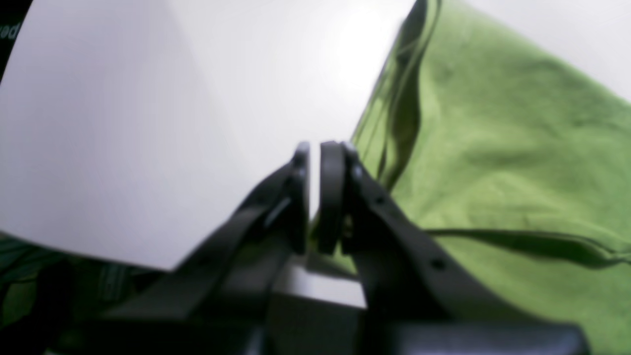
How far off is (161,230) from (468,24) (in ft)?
0.63

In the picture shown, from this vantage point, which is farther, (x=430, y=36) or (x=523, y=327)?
(x=430, y=36)

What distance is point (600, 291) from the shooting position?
0.15 metres

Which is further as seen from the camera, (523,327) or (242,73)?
(242,73)

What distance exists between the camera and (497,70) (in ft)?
0.47

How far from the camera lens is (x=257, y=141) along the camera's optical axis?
147 mm

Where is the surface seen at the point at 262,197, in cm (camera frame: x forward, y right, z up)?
(8.7, -1.9, -0.6)

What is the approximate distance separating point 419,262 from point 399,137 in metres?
0.09

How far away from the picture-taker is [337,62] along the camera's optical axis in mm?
154

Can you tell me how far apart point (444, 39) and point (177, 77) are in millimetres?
144

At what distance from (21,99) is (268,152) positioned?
0.433ft

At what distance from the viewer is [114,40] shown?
0.14 m

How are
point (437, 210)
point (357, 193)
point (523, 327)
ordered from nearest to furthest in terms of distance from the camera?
point (523, 327), point (357, 193), point (437, 210)

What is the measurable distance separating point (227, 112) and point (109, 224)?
8.4 cm

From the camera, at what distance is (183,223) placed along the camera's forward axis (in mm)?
140

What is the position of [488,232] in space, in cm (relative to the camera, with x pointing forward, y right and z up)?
(13.8, 8.7, -2.7)

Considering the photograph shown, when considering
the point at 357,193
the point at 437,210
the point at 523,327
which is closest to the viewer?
the point at 523,327

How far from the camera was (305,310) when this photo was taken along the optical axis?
0.459 ft

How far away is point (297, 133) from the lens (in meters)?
0.15

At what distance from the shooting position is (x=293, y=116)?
150 mm

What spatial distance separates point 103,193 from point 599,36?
1.029 feet

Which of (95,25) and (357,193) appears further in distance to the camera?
(95,25)

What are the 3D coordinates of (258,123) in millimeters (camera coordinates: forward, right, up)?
(147, -35, 31)
